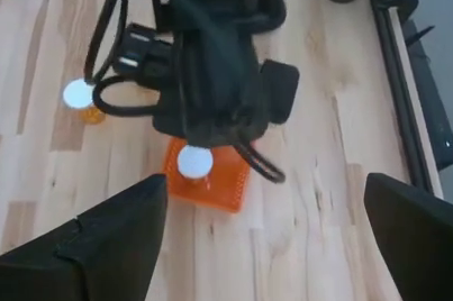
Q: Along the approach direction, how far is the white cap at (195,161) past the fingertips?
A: 32.6 centimeters
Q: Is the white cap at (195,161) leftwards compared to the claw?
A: yes
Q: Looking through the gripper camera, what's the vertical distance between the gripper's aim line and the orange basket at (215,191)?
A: down: 21.7 centimeters
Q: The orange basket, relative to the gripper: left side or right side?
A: left
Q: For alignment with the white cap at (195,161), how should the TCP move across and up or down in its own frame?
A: left: 6.0 centimeters, down: 15.3 centimeters
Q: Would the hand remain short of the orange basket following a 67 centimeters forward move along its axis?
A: no
